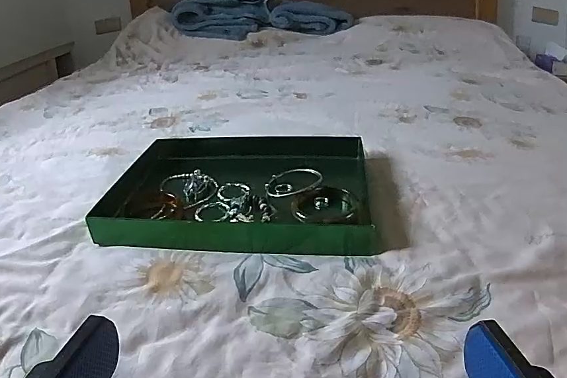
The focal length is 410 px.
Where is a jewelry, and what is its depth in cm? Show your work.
Position in the image: (276, 189)
Edges: (265, 187), (321, 176)
Apparent size = √((321 - 265)² + (187 - 176)²) = 57 px
Actual size ≈ 7.3 cm
Distance = focal length × actual size / apparent size = 410 × 7.3 / 57 = 52.5 cm
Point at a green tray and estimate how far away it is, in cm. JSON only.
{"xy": [229, 159], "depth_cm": 58.2}
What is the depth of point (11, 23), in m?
1.52
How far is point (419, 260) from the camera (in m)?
0.36
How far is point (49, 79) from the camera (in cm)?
189.0
